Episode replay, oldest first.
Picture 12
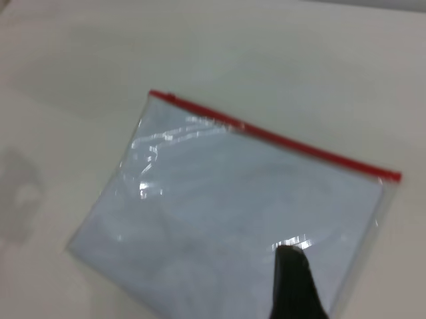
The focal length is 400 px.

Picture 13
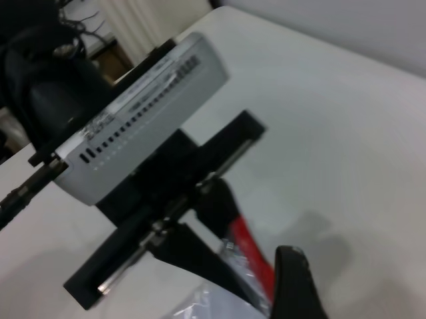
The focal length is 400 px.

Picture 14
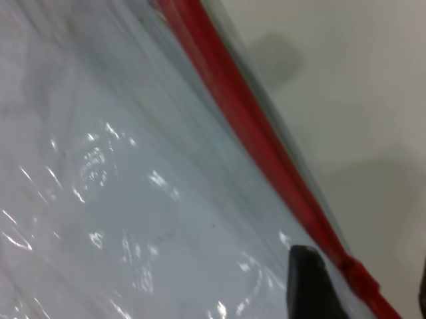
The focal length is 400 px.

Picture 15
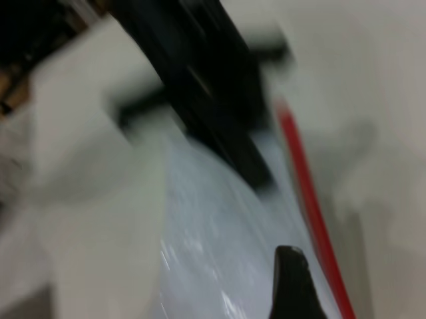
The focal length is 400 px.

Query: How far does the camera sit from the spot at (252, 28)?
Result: The spot at (252, 28) is at a depth of 56.6 centimetres.
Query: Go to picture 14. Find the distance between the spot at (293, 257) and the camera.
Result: The range from the camera to the spot at (293, 257) is 11.6 centimetres.
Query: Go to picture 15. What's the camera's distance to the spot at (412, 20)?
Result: The image puts the spot at (412, 20) at a depth of 45.5 centimetres.
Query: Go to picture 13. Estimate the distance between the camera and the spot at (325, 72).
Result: The image puts the spot at (325, 72) at a depth of 46.1 centimetres.
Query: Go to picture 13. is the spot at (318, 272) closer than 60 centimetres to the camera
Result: Yes
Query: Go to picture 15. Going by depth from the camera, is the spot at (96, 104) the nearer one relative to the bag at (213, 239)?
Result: No
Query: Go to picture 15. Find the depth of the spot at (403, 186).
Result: The spot at (403, 186) appears at a camera distance of 34.9 centimetres.
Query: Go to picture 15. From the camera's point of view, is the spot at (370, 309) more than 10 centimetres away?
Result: Yes
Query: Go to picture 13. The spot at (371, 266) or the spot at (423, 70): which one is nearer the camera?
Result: Between the spot at (371, 266) and the spot at (423, 70), the one closer to the camera is the spot at (371, 266).
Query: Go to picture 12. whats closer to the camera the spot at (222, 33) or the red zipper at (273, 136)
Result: The spot at (222, 33) and the red zipper at (273, 136) differ in depth, and the closer of them is the red zipper at (273, 136).
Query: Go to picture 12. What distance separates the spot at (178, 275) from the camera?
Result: The camera is separated from the spot at (178, 275) by 42.1 centimetres.
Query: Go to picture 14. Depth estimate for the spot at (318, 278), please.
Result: The spot at (318, 278) sits 10.2 centimetres from the camera.
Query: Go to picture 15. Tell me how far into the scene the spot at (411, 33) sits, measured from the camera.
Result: Seen from the camera, the spot at (411, 33) lies at a depth of 44.6 centimetres.
